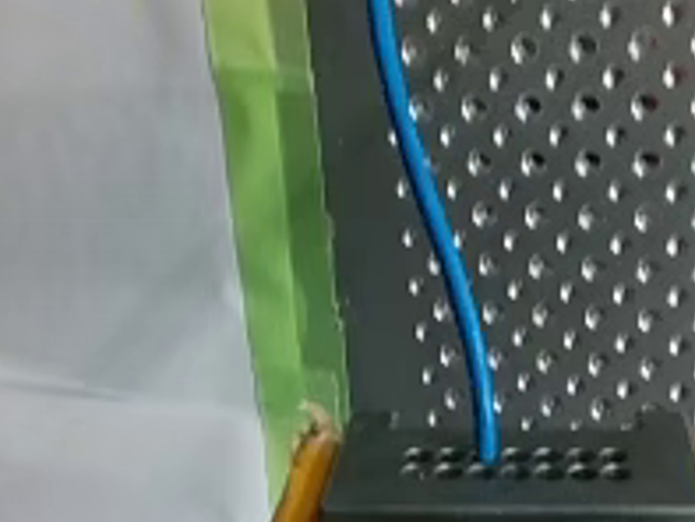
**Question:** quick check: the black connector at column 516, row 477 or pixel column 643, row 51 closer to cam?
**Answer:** black connector at column 516, row 477

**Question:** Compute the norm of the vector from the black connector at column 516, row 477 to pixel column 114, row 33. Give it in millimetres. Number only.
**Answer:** 350

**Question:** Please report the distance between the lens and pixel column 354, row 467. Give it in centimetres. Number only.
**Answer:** 11.5

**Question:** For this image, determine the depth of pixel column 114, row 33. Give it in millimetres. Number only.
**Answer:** 427

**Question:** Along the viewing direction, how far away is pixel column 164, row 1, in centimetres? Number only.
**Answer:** 41.0

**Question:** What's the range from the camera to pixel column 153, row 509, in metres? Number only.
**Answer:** 0.526

